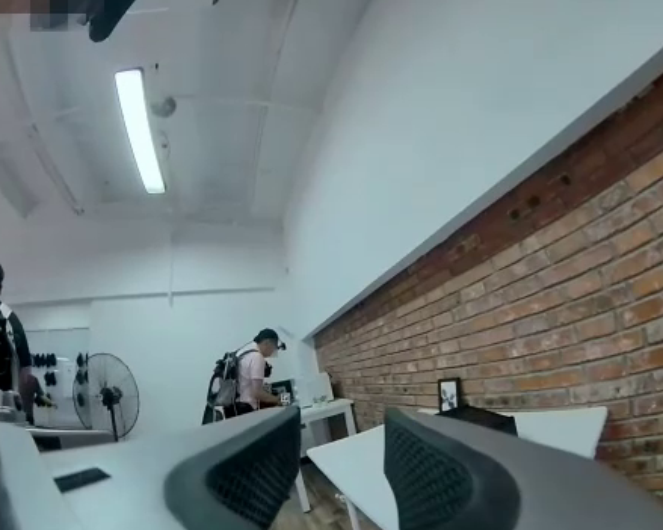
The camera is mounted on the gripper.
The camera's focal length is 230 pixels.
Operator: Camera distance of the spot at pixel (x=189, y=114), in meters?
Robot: 1.666
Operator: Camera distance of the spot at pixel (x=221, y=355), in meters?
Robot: 2.231
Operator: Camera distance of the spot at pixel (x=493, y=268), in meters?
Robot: 0.682
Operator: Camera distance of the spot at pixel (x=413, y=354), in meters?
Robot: 1.030
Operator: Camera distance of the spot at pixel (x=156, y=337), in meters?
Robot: 2.081
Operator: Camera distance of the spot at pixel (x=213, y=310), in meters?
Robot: 2.444
